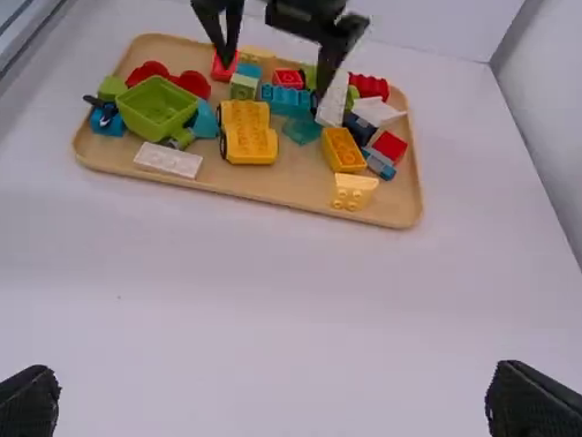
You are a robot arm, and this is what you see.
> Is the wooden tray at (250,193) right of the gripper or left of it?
left
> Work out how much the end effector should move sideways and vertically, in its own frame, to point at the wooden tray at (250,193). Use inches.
1 inch left and 4 inches down
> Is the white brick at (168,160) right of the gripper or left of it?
left
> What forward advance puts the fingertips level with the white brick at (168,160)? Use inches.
15 inches
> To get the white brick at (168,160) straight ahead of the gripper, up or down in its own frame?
down
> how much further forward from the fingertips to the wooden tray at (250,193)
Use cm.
36 centimetres
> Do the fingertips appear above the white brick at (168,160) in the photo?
no
